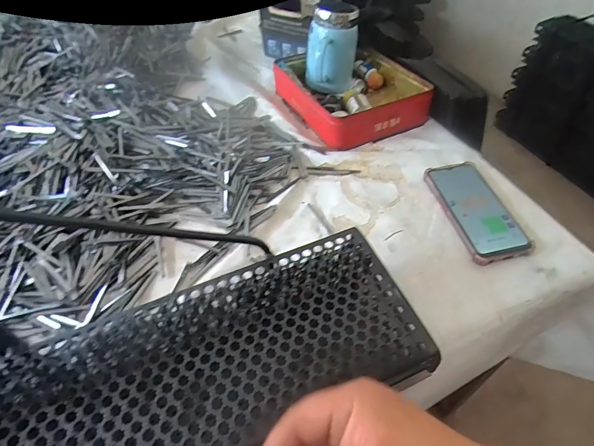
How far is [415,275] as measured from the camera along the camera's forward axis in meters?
0.432

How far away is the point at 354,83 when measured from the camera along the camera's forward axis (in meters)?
0.715

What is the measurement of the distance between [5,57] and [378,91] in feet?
2.326

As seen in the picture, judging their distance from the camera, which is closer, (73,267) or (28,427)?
(28,427)

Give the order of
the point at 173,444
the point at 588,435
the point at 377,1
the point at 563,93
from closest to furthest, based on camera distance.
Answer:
the point at 173,444 → the point at 588,435 → the point at 563,93 → the point at 377,1

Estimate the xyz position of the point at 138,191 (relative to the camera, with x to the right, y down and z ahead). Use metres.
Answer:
(-0.210, -0.043, 0.522)

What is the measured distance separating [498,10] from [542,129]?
521mm

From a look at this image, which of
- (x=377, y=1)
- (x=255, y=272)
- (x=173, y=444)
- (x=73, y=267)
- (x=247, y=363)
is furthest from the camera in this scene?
(x=377, y=1)

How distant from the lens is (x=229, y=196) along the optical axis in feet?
1.658

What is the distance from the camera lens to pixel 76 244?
1.472ft

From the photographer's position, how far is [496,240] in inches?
17.57

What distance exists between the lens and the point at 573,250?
1.434 ft

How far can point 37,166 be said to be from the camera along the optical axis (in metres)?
0.535

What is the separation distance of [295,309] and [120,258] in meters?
0.228

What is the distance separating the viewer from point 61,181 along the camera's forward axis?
0.520m

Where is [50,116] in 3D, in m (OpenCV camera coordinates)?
(-0.366, -0.159, 0.594)

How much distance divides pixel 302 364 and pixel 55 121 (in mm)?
533

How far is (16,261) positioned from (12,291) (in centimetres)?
3.5

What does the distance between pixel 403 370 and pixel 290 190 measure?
298 millimetres

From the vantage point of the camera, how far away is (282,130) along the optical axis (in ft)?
1.985

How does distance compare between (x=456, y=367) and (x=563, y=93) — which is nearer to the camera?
(x=456, y=367)

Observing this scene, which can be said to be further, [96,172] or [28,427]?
[96,172]

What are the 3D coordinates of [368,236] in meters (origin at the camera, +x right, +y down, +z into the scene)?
(0.093, 0.017, 0.474)
